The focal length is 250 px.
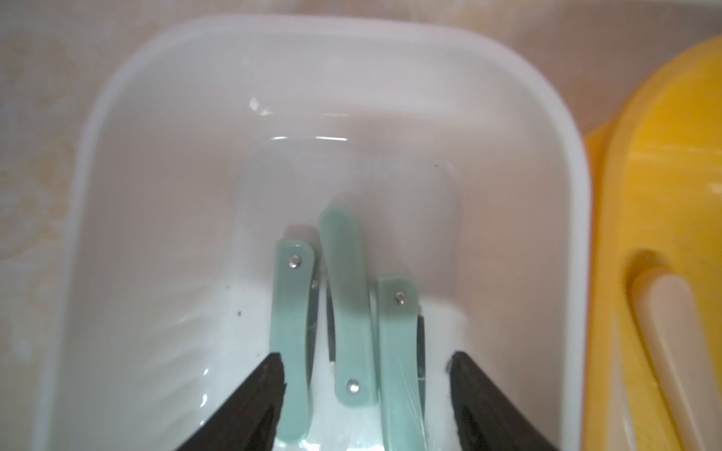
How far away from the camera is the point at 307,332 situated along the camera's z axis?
12.9 centimetres

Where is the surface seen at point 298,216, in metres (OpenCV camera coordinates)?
(-0.036, -0.003, 0.139)

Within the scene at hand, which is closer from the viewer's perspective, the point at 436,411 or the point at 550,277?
the point at 550,277

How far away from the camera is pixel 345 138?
0.139 meters

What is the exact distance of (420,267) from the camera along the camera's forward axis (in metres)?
0.135

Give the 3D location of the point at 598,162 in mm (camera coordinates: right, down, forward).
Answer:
(69, -17, 74)

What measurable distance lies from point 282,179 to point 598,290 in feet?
0.448

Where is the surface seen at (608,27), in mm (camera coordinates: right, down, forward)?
(132, -99, 136)

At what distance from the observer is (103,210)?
8.8 centimetres

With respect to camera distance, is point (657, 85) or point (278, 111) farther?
point (278, 111)

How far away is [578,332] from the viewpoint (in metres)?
0.070

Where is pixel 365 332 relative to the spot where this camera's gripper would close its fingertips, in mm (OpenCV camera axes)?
(1, 2, 34)

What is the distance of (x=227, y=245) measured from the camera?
14.1 cm

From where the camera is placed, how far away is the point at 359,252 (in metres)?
0.131

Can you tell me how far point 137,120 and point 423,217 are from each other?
0.127 metres

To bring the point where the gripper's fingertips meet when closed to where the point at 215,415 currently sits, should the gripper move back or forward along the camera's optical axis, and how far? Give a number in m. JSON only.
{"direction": "back", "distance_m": 0.030}

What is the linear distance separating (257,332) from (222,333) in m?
0.020

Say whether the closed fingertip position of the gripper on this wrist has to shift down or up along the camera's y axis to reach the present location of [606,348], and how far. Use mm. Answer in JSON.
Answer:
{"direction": "up", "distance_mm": 18}

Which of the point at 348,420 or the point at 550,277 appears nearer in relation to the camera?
the point at 550,277

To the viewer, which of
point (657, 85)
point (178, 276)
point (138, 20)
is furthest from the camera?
point (138, 20)

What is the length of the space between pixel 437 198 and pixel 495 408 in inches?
3.54

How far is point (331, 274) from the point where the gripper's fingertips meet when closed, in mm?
46

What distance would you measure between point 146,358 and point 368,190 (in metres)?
0.124

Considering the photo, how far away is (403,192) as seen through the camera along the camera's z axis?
0.137 m

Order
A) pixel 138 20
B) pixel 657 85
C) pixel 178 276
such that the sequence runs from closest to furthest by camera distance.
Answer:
pixel 657 85 → pixel 178 276 → pixel 138 20

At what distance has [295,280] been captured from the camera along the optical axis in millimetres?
132

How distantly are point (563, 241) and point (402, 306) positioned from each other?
0.246 feet
